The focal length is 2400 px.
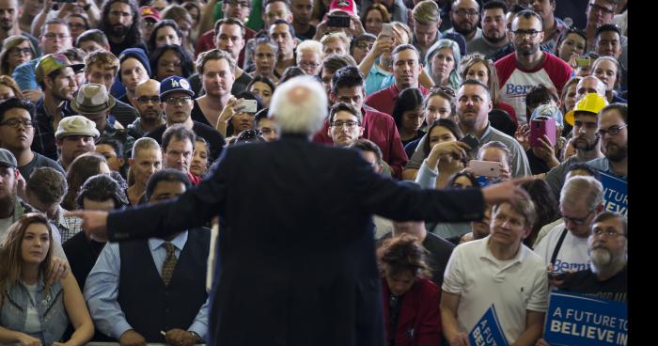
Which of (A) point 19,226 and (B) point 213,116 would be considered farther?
(B) point 213,116

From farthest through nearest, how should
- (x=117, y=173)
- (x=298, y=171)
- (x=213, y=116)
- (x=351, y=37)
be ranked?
(x=351, y=37), (x=213, y=116), (x=117, y=173), (x=298, y=171)

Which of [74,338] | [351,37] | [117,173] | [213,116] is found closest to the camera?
[74,338]

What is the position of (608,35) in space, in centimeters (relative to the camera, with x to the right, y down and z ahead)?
(246, -121, 2119)

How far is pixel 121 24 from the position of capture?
22749 millimetres

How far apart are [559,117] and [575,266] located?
15.7 ft

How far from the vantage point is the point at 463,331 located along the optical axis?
12.5 metres

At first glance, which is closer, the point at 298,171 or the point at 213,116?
the point at 298,171

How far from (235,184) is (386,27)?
10433 millimetres

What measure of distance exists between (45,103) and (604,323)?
8132 mm

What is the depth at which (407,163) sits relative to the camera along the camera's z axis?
16.6m

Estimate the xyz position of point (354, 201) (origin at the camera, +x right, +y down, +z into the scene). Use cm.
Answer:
(11, 12, 998)

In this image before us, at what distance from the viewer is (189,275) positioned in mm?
13008

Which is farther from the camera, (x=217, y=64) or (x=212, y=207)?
(x=217, y=64)

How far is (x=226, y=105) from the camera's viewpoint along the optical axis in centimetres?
1790

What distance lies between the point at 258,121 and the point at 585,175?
366 centimetres

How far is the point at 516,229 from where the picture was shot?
12.5m

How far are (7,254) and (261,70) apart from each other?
7875mm

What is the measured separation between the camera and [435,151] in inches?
566

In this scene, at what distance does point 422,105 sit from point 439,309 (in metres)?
5.39

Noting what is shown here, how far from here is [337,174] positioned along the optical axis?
9.94 m

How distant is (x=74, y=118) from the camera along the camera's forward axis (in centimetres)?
1682

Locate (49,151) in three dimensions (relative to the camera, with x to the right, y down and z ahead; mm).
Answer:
(-2143, -162, 18424)
